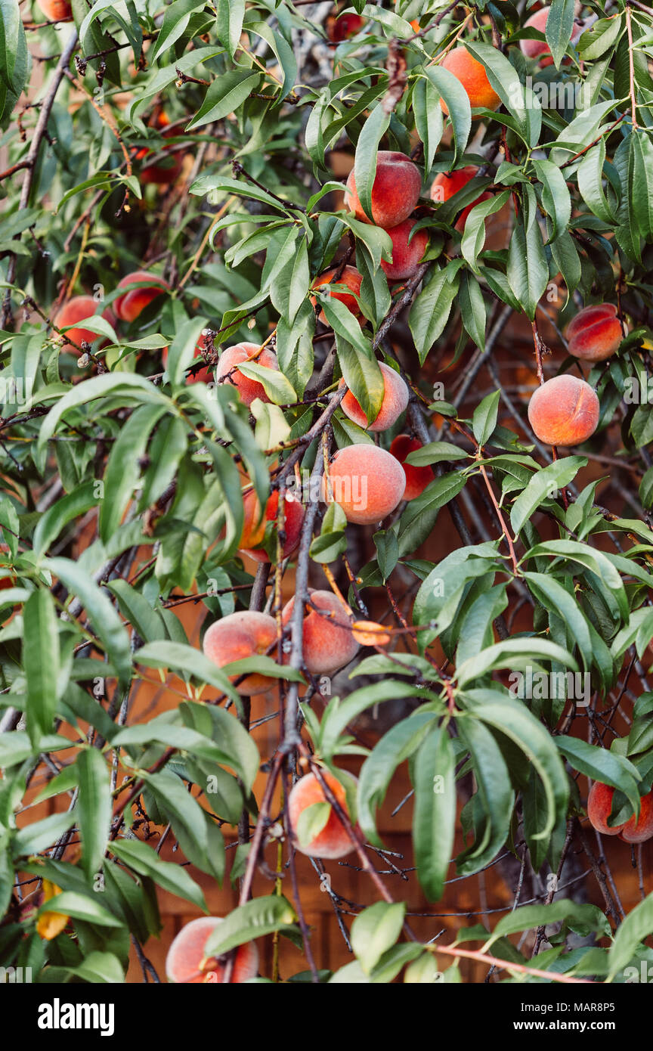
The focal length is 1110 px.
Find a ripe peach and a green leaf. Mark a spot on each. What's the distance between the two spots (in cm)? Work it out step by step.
Ripe peach: pixel (196, 961), depth ~ 83.7 cm
Green leaf: pixel (376, 931), depth ~ 77.9 cm
Offset in the image plane ~ 13.9 cm
Depth offset = 83.7 - 77.9 = 5.8 cm
Distance = sqrt(offset in the image plane**2 + depth offset**2) = sqrt(13.9**2 + 5.8**2) = 15.1 cm
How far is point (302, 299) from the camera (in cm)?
103.5
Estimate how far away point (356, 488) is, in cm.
98.9
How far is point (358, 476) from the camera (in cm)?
99.3
